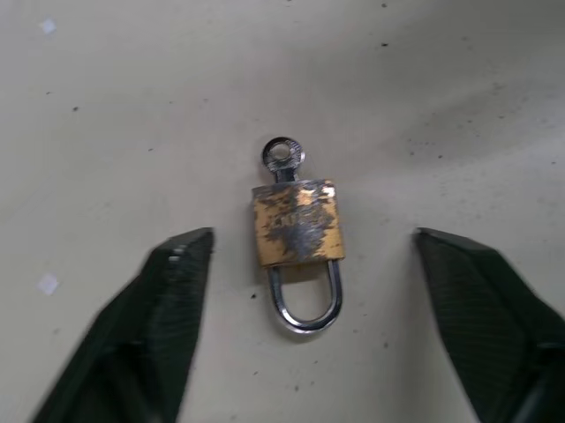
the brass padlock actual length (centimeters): 6
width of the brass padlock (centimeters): 2
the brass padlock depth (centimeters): 10
